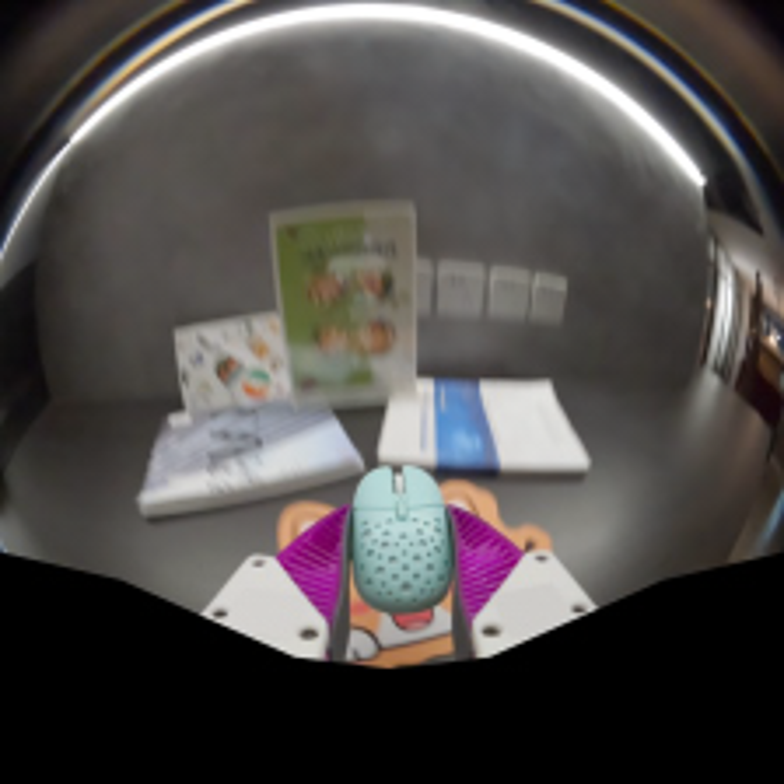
Q: Moving the smaller card so it sits at the pale teal mouse: farther from the camera, or closer to the camera?
A: Closer
Q: Toward the smaller card: must the booklet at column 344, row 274 shift left or right in the frame?
A: Left
Q: Suppose the fingers open to 0.1 m. Is the booklet narrow enough to slip between them? Answer yes or no.
A: No
Q: is the smaller card down or up from the pale teal mouse in the photo? one word answer
A: Up
